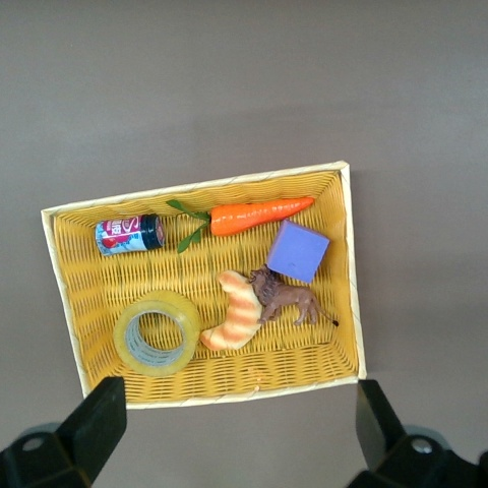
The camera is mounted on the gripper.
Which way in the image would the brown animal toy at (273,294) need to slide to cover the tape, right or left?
left
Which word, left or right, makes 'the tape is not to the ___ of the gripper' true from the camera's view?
right
